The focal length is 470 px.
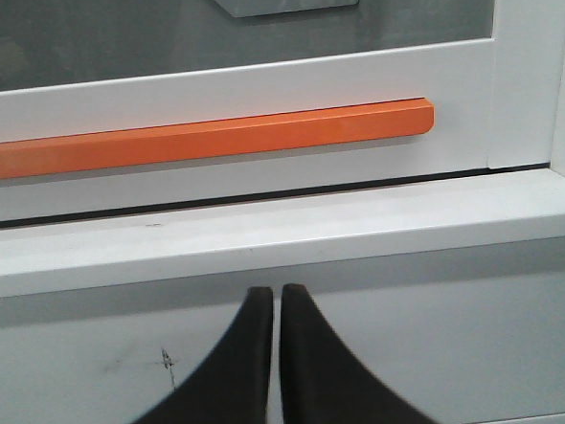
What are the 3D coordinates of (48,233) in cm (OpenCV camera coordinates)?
(-18.2, 1.6, 36.7)

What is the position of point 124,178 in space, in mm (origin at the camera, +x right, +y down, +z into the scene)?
(-124, -26, 369)

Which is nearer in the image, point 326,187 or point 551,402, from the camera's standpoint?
point 326,187

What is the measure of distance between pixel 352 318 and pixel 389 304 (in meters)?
0.03

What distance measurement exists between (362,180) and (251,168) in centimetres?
9.3

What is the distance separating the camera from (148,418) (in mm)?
64

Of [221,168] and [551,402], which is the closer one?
[221,168]

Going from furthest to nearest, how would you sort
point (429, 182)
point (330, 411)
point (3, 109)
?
point (429, 182) > point (3, 109) > point (330, 411)

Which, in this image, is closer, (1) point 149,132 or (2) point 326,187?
(1) point 149,132

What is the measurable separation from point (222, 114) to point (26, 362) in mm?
251

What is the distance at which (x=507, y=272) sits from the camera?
37.1 centimetres

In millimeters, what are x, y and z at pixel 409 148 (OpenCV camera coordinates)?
(102, -51, 378)

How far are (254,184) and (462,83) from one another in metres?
0.18

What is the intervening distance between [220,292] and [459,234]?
182 mm

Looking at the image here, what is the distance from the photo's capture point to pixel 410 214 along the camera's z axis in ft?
1.17

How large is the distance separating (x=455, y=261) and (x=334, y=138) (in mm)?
133

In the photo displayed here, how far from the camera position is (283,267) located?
1.163 ft

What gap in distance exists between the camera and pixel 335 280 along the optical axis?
0.37m

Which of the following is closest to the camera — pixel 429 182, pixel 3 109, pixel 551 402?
pixel 3 109

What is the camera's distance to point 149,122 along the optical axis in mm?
358

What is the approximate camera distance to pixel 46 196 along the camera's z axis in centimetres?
37.4

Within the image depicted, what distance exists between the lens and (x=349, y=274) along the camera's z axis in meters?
0.36

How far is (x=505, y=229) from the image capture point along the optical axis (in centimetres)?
34.5
